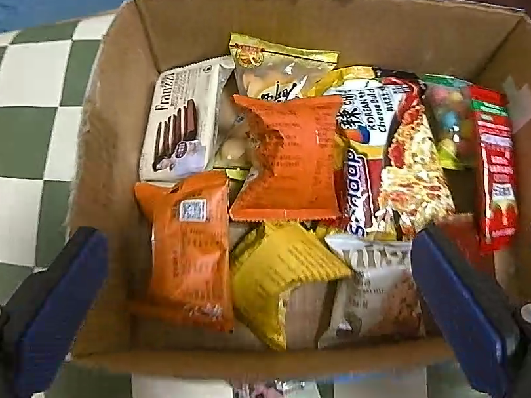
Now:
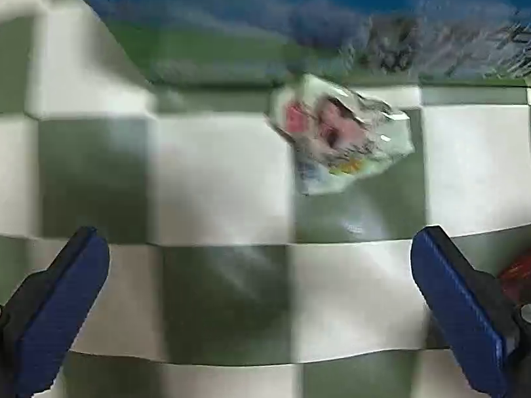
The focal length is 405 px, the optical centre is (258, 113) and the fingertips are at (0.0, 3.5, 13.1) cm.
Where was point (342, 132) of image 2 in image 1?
[268, 396]
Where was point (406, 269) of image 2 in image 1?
out of view
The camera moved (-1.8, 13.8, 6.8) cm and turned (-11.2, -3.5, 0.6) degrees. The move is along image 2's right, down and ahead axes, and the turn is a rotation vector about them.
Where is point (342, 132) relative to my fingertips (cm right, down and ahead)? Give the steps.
Same point in image 1: (268, 396)
Lens distortion: too large to triangulate
Estimated depth: about 20.1 cm
Right of the camera = (x - centre x) * depth / focal length = (342 - 258) * 20.1 / 405 = 4.2 cm
Down from the camera = (y - centre y) * depth / focal length = (132 - 113) * 20.1 / 405 = 0.9 cm
Offset = (right, down, depth) - fingertips = (4.2, 0.9, 20.1) - (0.0, 3.5, 13.1) = (4.2, -2.6, 7.0) cm
Would the fingertips close on that exact spot? no
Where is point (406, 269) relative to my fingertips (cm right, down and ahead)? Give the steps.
Same point in image 1: out of view, so can't triangulate
Estimated depth: about 20.0 cm
Right of the camera: about 8.1 cm
Down from the camera: about 8.6 cm
Offset = (right, down, depth) - fingertips = (8.1, 8.6, 20.0) - (0.0, 3.5, 13.1) = (8.1, 5.1, 6.9) cm
Would the fingertips close on that exact spot? no
